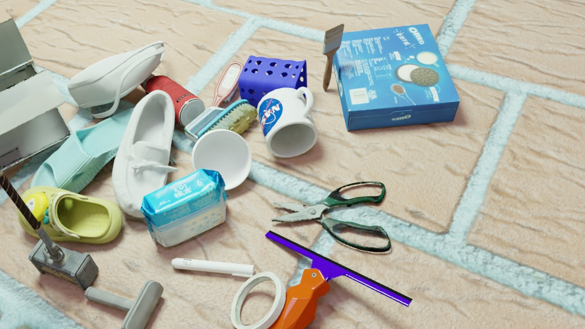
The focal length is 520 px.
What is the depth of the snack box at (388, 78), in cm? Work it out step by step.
Opposite edges: (336, 82), (448, 71)
Physical span across the view ≈ 21.8 cm
Span in the image = sqrt((448 - 336)^2 + (82 - 71)^2) = 113 px
Depth = focal length * physical span / span in the image = 520 * 21.8 / 113 = 100.3 cm
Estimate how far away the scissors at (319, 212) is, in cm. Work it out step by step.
Opposite edges: (274, 203), (381, 203)
Physical span across the view ≈ 17.2 cm
Span in the image = 381 - 274 = 107 px
Depth = focal length * physical span / span in the image = 520 * 17.2 / 107 = 83.6 cm
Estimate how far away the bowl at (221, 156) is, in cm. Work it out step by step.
Opposite edges: (197, 139), (249, 173)
Physical span across the view ≈ 10.8 cm
Span in the image = sqrt((249 - 197)^2 + (173 - 139)^2) = 62 px
Depth = focal length * physical span / span in the image = 520 * 10.8 / 62 = 90.6 cm
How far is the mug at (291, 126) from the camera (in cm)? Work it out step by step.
Opposite edges: (287, 87), (287, 157)
Physical span across the view ≈ 12.6 cm
Span in the image = 157 - 87 = 70 px
Depth = focal length * physical span / span in the image = 520 * 12.6 / 70 = 93.6 cm
